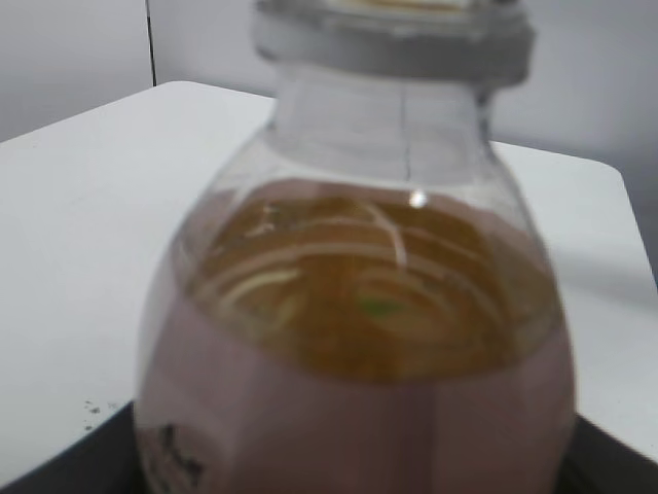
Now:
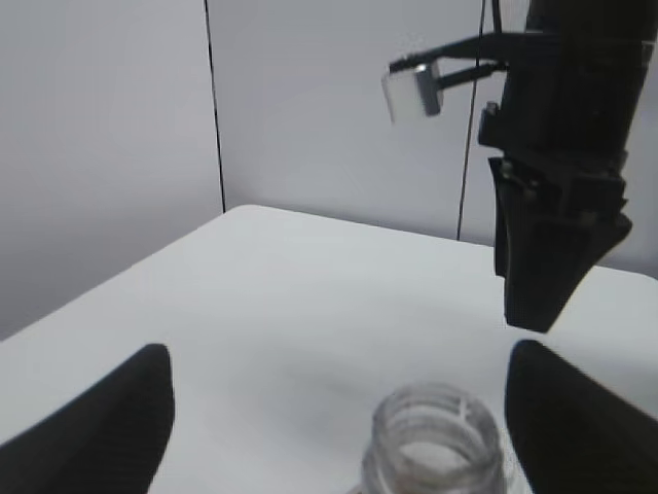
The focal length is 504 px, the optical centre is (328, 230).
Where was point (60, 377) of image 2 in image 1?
out of view
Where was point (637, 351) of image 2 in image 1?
[586, 226]
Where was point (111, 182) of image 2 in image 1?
[6, 29]
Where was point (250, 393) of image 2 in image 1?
[165, 254]
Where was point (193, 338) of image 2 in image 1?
[101, 199]
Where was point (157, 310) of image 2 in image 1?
[59, 171]
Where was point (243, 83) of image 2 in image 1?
out of view
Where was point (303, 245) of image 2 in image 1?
[238, 120]
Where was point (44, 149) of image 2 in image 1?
out of view
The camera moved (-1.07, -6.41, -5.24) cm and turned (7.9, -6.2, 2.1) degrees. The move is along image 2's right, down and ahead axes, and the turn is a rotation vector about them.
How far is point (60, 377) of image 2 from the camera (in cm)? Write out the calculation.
Same point in image 1: out of view, so can't triangulate
Estimated depth ≈ 44.3 cm
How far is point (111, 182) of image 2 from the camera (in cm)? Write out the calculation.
Same point in image 1: (6, 29)
Lens distortion: small
Without the rotation = (6, 29) rotated by (-7.9, 6.2, -2.1) degrees = (84, 125)
Disparity in y = 125 - 182 = -57 px
Pixels from centre = 125 - 230 = -105 px
Depth = (focal length × move down - pixels from centre × move ahead) / disparity = (504 × (-6.41) - (-105) × (-5.24)) / (-57) = (-3230.64 - 550.2) / (-57) = -3780.84 / (-57) = 66.3 cm
